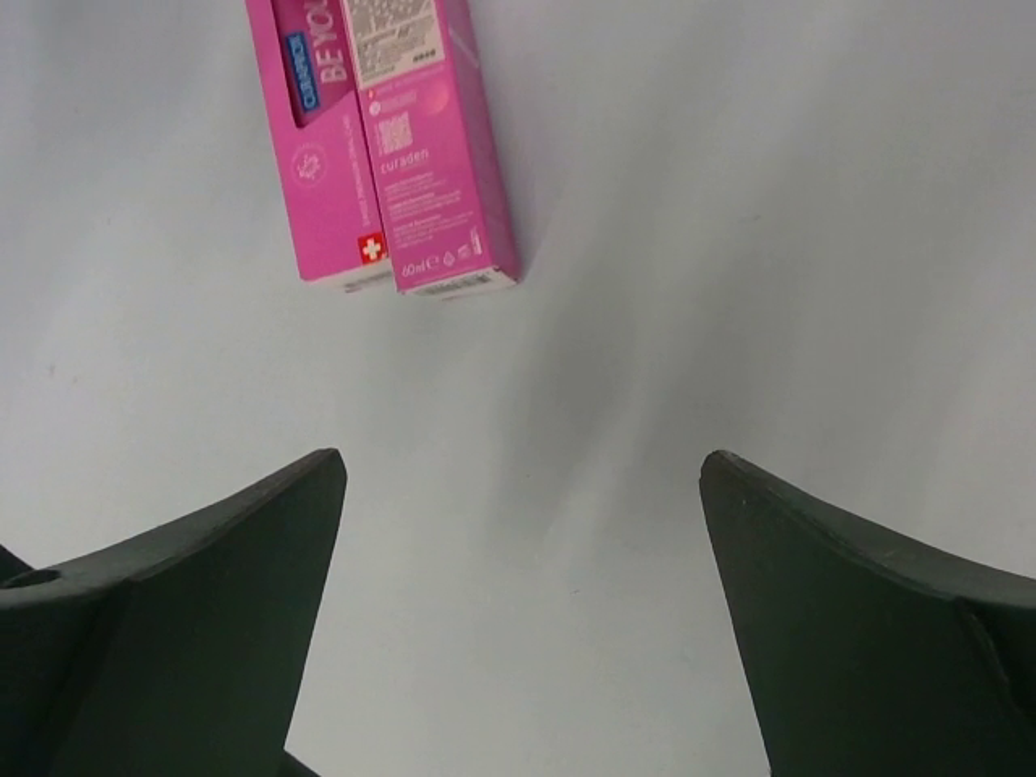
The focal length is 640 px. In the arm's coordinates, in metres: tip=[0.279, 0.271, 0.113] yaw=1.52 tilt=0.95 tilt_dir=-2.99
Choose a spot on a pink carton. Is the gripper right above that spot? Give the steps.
Pink carton: at (415, 52)
Spot straight below the gripper: (590, 445)
Offset right in the picture ≈ -0.052 m
Offset up in the picture ≈ 0.136 m
Picture right, in the arm's axes = (cos(yaw), sin(yaw)) = (cos(1.52), sin(1.52)) = (0.051, 0.999)
Picture up, in the arm's axes = (-sin(yaw), cos(yaw)) = (-0.999, 0.051)
Move = offset right × picture right + offset up × picture up = -0.052 × (0.051, 0.999) + 0.136 × (-0.999, 0.051) = (-0.139, -0.045) m
Goal = tip + move = (0.279, 0.271) + (-0.139, -0.045) = (0.140, 0.226) m
Distance to move = √((-0.139)² + (-0.045)²) = 0.146 m
Lined up (within 0.02 m)? 0.146 ≥ 0.02, so no
